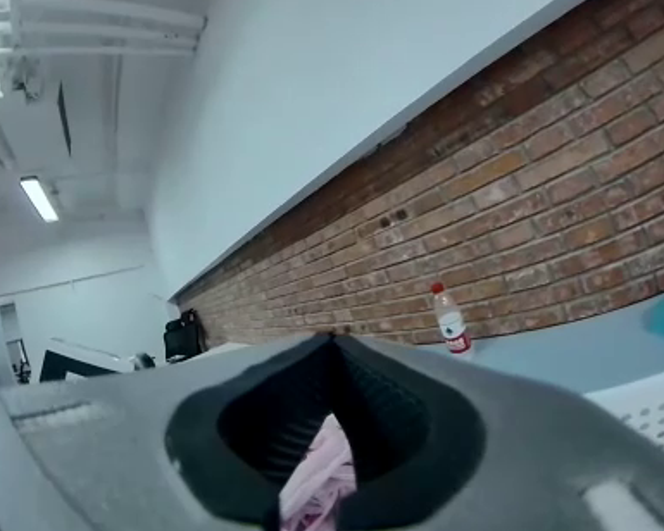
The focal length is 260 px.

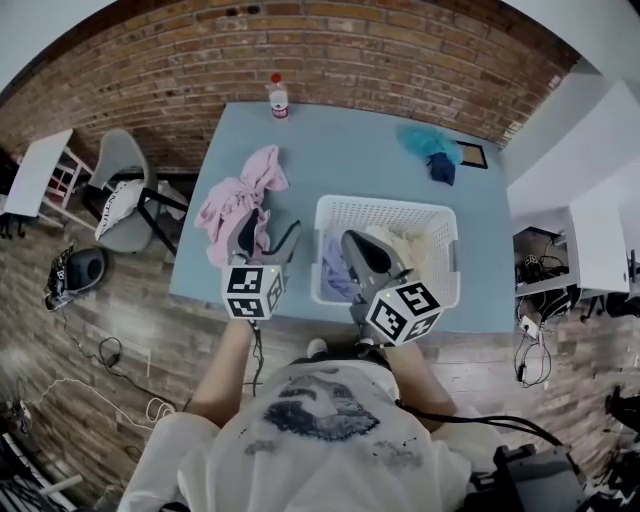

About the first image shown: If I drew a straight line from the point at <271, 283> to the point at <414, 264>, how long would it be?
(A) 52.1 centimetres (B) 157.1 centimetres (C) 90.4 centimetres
(C)
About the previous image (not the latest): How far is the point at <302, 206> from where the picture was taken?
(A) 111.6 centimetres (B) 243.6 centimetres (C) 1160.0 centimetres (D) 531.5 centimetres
(A)
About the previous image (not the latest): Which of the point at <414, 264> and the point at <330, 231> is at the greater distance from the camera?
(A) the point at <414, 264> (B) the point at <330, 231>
(B)
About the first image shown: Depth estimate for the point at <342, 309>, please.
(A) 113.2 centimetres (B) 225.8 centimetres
(A)
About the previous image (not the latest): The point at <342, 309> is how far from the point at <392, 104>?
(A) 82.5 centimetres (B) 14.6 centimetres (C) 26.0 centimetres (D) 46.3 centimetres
(A)
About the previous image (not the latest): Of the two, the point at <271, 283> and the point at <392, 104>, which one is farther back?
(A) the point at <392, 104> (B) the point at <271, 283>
(B)
